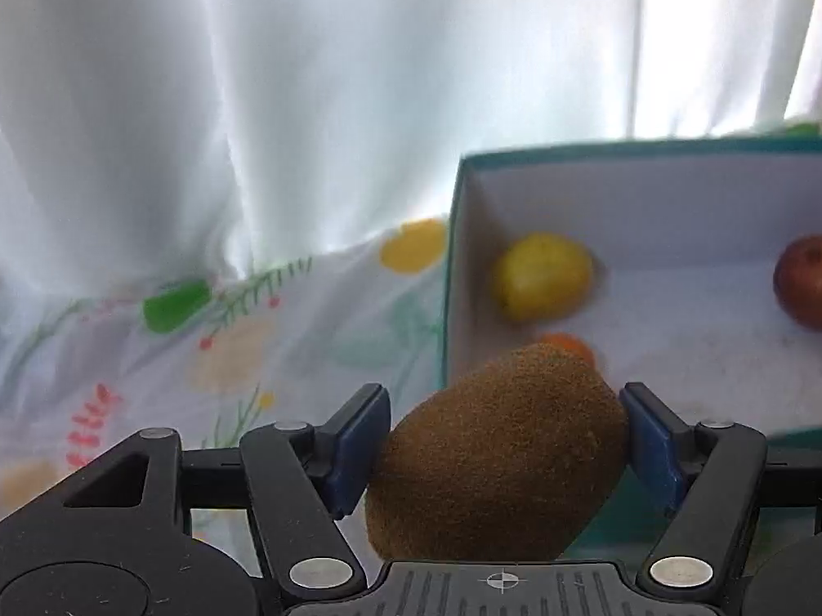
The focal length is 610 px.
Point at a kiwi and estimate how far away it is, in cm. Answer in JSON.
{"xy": [505, 462], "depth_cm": 11.2}
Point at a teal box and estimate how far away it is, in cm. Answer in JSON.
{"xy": [686, 226], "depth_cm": 40.2}
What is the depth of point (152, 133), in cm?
35.0
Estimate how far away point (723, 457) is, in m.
0.087
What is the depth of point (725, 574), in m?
0.060
